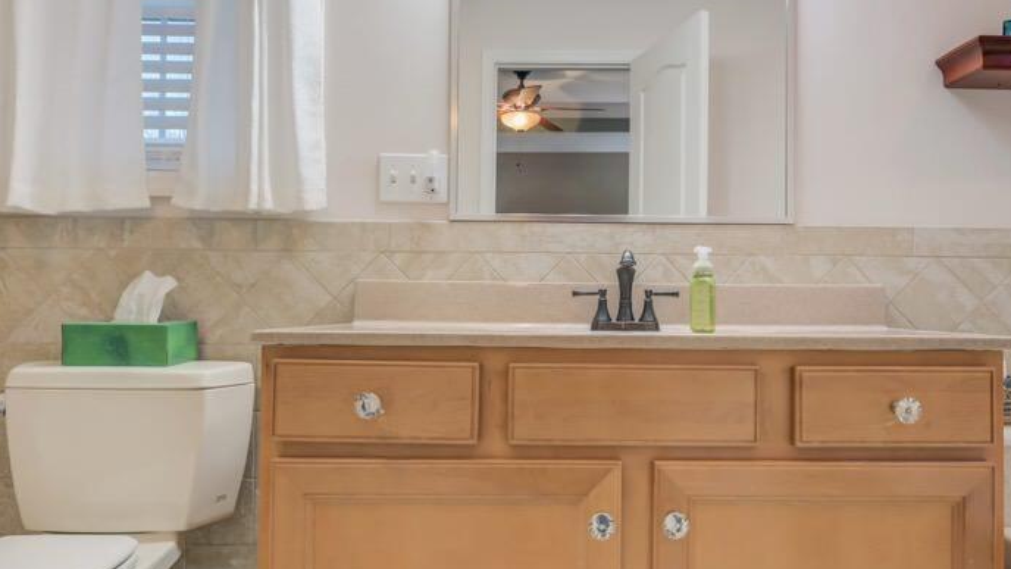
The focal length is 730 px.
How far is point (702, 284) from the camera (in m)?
1.490
